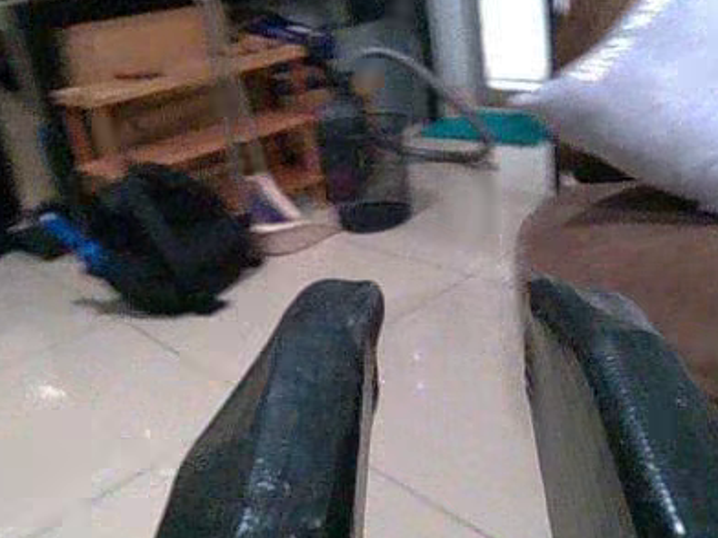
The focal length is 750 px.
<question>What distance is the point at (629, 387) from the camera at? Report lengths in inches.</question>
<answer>2.7 in</answer>
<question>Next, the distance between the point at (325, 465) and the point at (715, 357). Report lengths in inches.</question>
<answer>22.1 in</answer>
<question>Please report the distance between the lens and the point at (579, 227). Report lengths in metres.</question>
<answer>0.760 m</answer>
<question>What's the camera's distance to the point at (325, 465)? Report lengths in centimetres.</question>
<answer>6.3 cm</answer>
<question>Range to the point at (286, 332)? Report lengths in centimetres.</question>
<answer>8.2 cm</answer>
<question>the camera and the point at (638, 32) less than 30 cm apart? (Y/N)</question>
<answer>N</answer>
